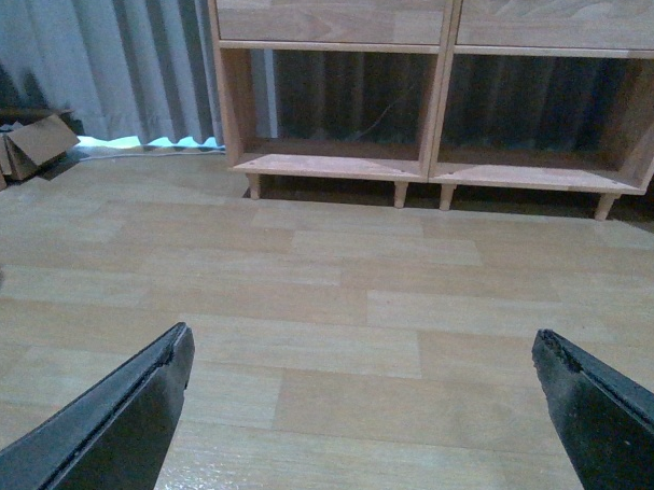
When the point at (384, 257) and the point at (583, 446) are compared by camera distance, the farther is the point at (384, 257).
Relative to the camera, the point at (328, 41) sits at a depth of 108.2 centimeters.
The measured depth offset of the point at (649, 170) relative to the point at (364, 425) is 53.0 centimeters.
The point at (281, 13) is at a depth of 105.7 centimeters.
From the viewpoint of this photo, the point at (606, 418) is 7.8 centimeters away.
